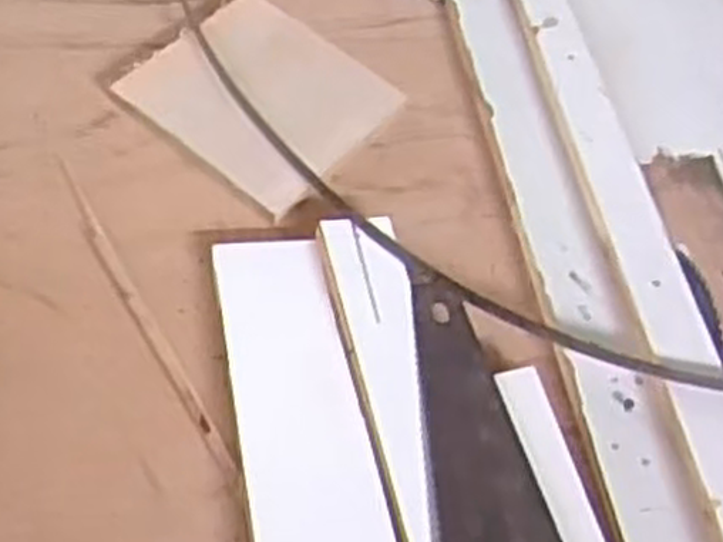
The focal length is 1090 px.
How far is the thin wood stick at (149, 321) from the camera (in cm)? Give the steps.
Endpoints: (56, 159), (234, 474)
Physical size ~ 29.2 cm
Size in the image = sqrt((234 - 56)**2 + (474 - 159)**2) = 362 px
Depth = focal length * physical size / size in the image = 1090 * 29.2 / 362 = 87.9 cm
